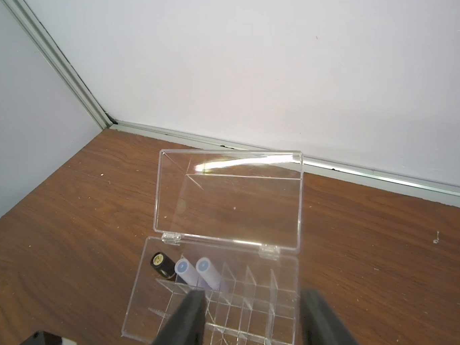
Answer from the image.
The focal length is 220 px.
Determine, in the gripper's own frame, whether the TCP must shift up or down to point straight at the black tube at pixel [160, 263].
down

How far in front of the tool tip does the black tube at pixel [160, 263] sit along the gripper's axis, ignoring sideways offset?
13.8 centimeters

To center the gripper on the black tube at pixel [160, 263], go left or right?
left

